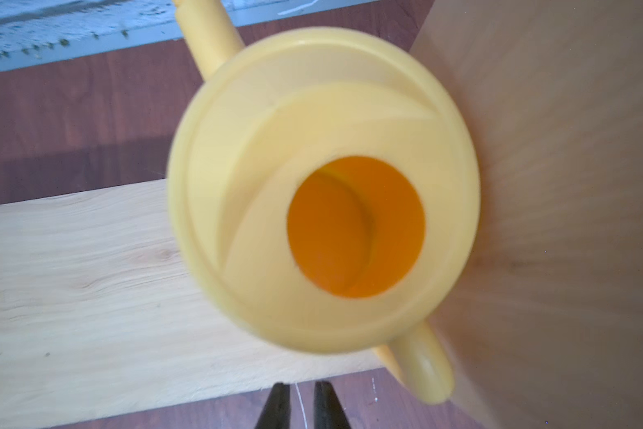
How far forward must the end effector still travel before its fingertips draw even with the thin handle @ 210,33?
Looks like 56 mm.

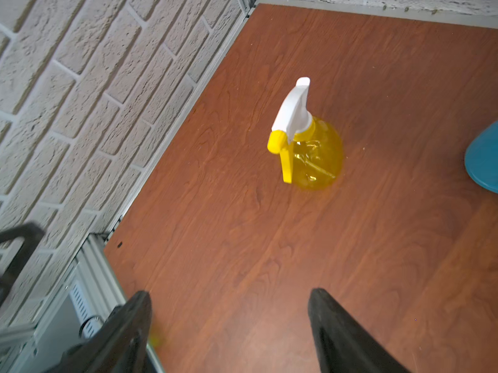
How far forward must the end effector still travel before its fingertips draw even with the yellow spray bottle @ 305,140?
Looks like 179 mm.

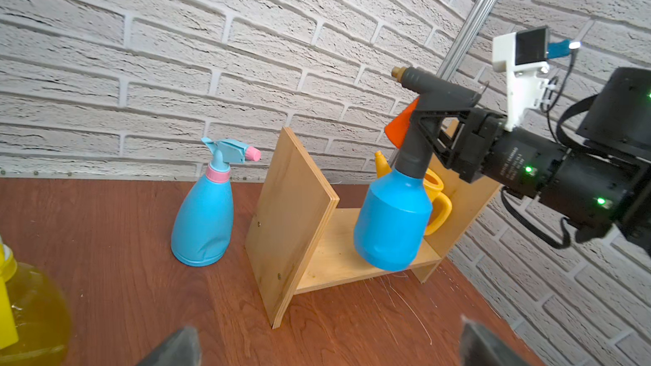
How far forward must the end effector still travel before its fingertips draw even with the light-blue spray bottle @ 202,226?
Looks like 261 mm.

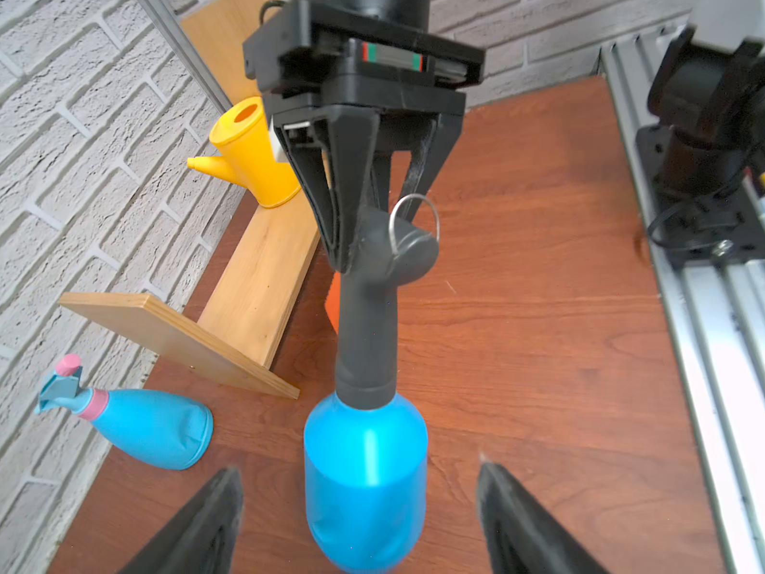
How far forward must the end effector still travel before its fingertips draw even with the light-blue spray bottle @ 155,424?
Looks like 210 mm.

